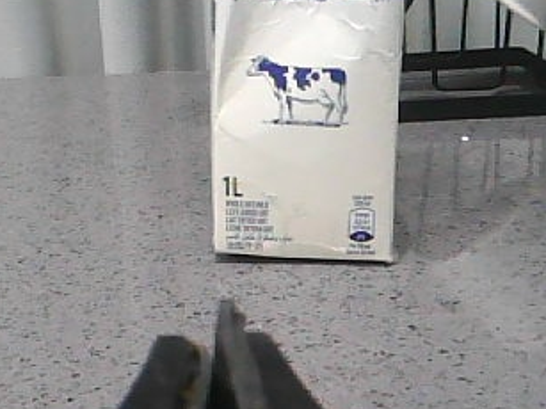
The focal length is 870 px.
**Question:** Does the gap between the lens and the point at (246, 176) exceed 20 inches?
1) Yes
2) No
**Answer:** 2)

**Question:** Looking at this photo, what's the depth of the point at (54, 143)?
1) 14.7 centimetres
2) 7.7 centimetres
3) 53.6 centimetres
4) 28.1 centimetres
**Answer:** 3)

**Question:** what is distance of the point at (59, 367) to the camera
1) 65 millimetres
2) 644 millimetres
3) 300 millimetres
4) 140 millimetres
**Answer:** 3)

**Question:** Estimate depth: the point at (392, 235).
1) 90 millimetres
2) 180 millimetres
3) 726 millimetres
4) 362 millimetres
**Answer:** 4)

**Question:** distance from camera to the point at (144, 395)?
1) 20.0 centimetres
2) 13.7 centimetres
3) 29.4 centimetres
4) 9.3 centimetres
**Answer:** 4)

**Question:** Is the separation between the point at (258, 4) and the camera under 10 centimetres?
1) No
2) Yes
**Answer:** 1)

